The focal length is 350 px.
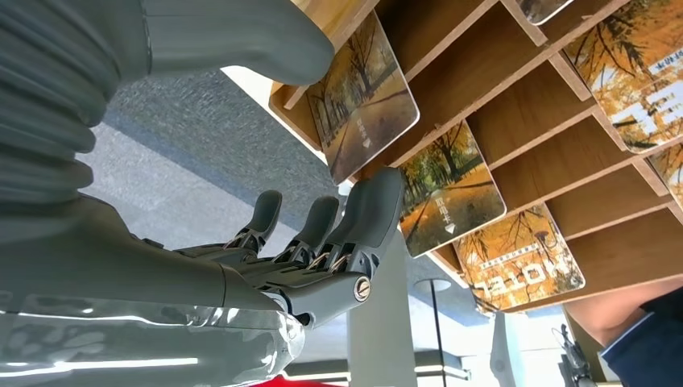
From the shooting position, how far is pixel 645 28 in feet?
0.340

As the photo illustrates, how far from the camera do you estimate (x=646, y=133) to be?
10.3cm

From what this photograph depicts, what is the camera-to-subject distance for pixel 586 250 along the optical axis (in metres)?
0.165

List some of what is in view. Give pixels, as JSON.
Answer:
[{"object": "card", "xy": [366, 101]}]

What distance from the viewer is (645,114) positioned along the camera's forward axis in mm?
103

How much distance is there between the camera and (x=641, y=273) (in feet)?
0.486

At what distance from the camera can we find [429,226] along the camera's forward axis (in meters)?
0.156

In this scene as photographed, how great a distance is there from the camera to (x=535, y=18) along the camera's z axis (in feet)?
0.304

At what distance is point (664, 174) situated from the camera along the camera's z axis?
12.7cm
